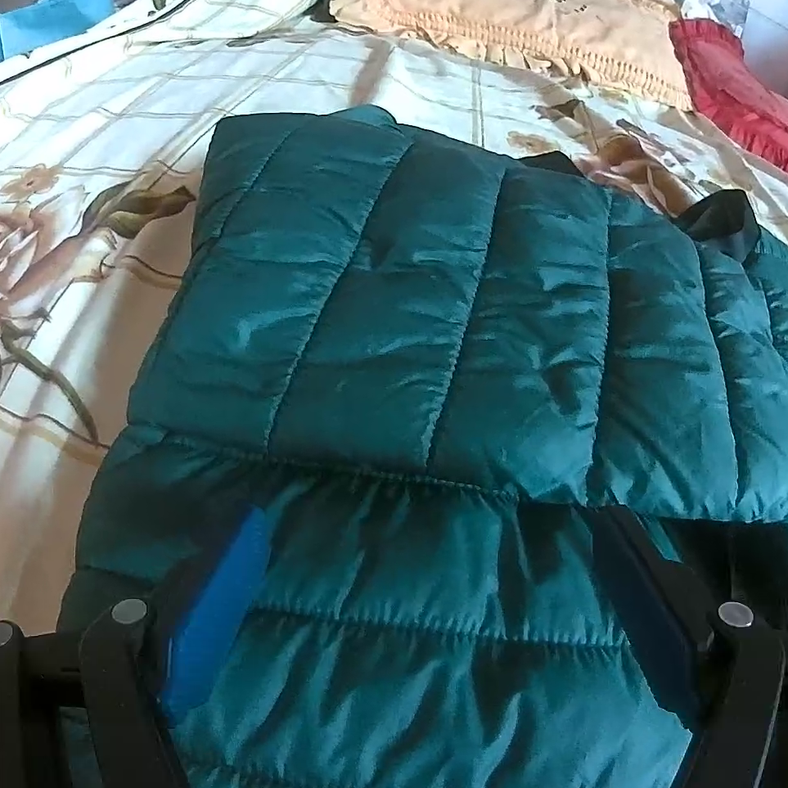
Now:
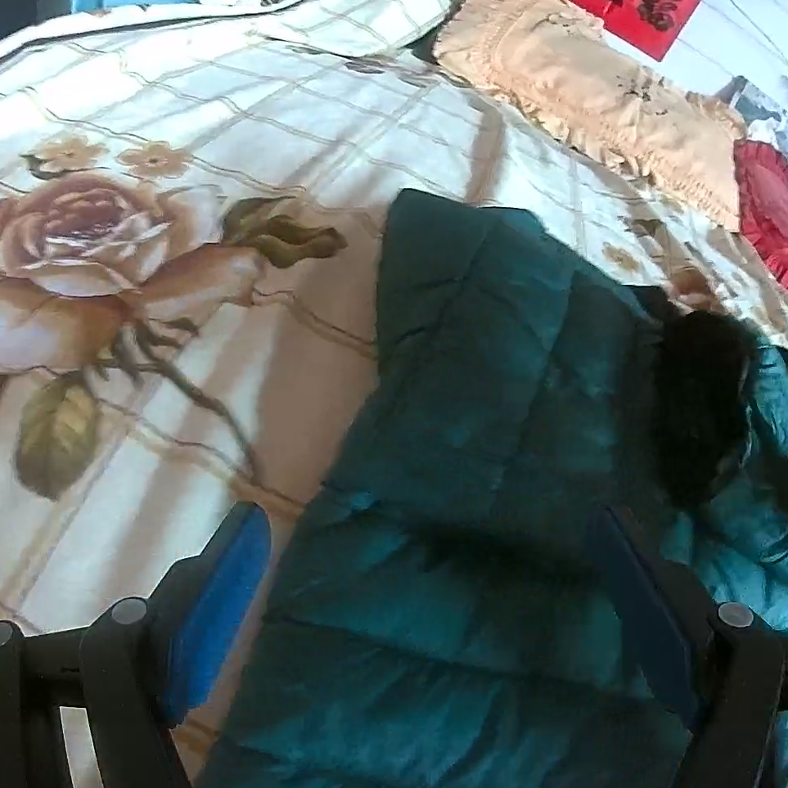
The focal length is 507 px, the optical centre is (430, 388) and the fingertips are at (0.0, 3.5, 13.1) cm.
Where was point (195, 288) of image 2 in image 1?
[52, 279]
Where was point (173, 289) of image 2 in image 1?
[34, 286]
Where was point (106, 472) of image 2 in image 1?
out of view
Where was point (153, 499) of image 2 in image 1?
[5, 475]
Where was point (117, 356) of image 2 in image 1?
out of view
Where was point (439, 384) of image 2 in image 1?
[215, 292]
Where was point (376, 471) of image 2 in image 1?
[158, 398]
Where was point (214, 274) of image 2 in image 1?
[69, 262]
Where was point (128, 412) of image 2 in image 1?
out of view
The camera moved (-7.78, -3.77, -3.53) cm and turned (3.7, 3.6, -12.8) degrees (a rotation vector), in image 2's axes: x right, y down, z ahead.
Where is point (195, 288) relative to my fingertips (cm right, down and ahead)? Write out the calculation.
In image 1: (52, 279)
Lens distortion: too large to triangulate
Depth ≈ 23.8 cm
Right of the camera ≈ -12.1 cm
Down from the camera ≈ -5.1 cm
Offset = (right, down, depth) - fingertips = (-12.1, -5.1, 23.8) - (0.0, 3.5, 13.1) = (-12.1, -8.6, 10.7) cm
If I closed now, would that point be between the fingertips? no
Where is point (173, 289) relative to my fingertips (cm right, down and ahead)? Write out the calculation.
In image 1: (34, 286)
Lens distortion: too large to triangulate
Depth ≈ 23.3 cm
Right of the camera ≈ -13.2 cm
Down from the camera ≈ -5.1 cm
Offset = (right, down, depth) - fingertips = (-13.2, -5.1, 23.3) - (0.0, 3.5, 13.1) = (-13.2, -8.6, 10.2) cm
If I closed now, would that point be between the fingertips? no
